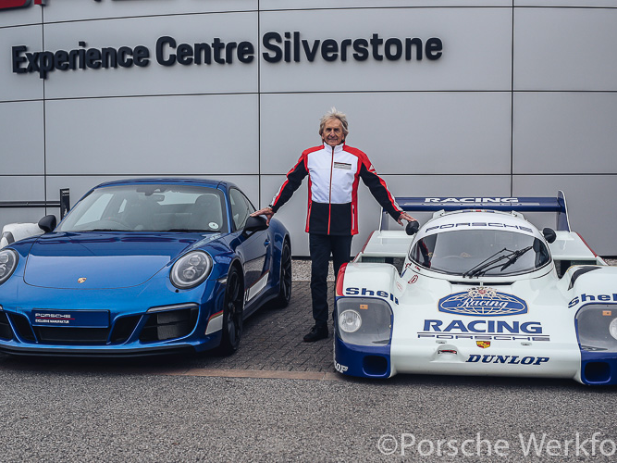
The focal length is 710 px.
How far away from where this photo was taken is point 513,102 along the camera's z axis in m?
10.6

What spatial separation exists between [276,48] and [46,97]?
3937 mm

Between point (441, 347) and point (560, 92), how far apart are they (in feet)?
24.2

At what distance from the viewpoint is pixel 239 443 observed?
3.46 metres

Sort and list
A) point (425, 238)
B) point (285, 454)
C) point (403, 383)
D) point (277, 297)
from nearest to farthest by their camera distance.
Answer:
point (285, 454)
point (403, 383)
point (425, 238)
point (277, 297)

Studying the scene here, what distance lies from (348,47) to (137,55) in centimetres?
331

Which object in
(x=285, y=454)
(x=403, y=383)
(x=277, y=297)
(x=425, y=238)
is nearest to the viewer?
(x=285, y=454)

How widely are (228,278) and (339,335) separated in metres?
1.04

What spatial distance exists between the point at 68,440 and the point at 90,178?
8.70 m

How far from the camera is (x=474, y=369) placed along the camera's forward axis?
438 centimetres

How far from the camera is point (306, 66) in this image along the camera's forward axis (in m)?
10.9

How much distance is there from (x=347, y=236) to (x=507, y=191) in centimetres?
549

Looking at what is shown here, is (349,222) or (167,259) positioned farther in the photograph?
(349,222)

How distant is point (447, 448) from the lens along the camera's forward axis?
133 inches

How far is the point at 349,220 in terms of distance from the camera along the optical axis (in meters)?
5.88

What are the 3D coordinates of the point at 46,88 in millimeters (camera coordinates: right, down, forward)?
(-4288, -2341, 11664)

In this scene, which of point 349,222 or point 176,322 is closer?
point 176,322

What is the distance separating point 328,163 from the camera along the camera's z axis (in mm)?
5854

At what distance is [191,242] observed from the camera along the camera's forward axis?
534cm

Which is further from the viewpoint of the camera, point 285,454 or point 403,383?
point 403,383

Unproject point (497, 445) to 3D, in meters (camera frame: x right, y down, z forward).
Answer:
(0.90, 1.02, 3.42)

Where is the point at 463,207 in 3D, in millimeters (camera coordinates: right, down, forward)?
(1482, -225, 6833)

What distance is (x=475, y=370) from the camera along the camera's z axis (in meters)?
4.39
